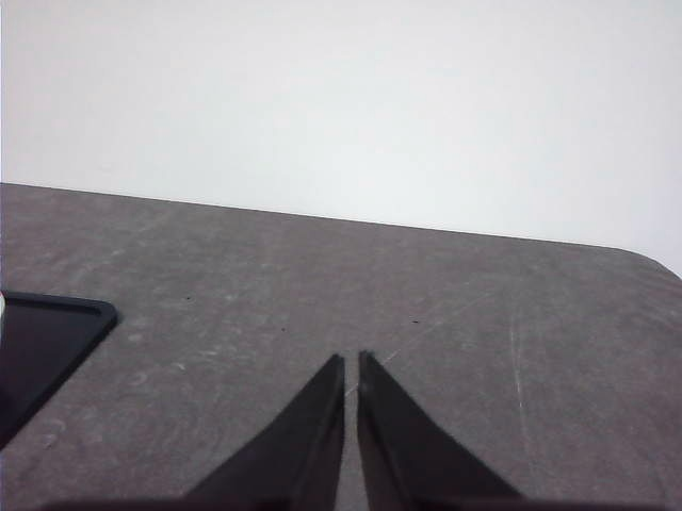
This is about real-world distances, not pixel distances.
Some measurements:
Q1. How far is pixel column 230, row 34 from pixel column 64, row 172? Spell it out.
A1. Thirty-three centimetres

Q2. Report the point-to-point distance between pixel column 206, row 192 and pixel column 532, row 488. Spell it out.
A2. Fifty-nine centimetres

Q3. Kindly provide the distance between pixel column 650, row 418 and pixel column 532, row 333. Spell it out.
A3. Thirteen centimetres

Q4. nearer the camera? pixel column 532, row 488 or pixel column 230, row 34
A4. Pixel column 532, row 488

Q5. What's the camera's distance to pixel column 206, row 192? Spell it out.
A5. Seventy-three centimetres

Q6. Which sits further from the lens, pixel column 532, row 333 or pixel column 64, row 172?
A6. Pixel column 64, row 172

